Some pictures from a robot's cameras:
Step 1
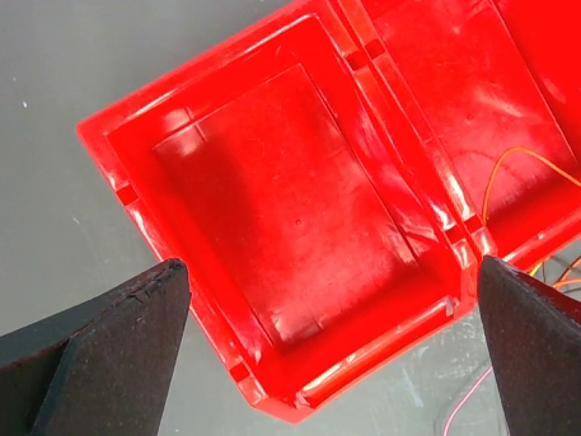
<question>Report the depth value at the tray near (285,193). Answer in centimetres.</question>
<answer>29.1 centimeters</answer>
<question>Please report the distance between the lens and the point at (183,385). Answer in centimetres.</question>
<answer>29.6 centimeters</answer>
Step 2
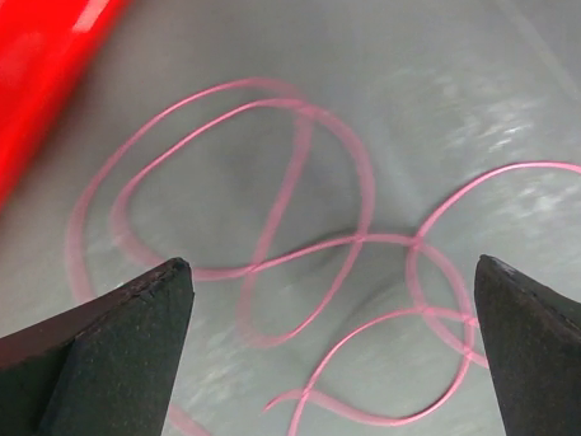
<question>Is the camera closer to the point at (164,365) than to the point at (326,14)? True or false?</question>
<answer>true</answer>
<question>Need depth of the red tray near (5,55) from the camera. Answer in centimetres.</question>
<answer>12.6 centimeters</answer>
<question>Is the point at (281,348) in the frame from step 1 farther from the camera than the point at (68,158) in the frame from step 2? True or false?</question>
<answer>true</answer>
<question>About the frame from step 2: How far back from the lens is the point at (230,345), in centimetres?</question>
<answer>18.5 centimeters</answer>
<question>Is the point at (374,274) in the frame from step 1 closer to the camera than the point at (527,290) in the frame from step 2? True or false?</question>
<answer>false</answer>
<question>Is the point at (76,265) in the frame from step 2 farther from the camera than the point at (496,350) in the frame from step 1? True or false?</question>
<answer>true</answer>
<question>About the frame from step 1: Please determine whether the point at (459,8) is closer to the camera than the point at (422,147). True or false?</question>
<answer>false</answer>
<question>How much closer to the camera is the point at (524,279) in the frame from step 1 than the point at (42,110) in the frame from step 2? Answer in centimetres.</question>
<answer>2.1 centimeters</answer>
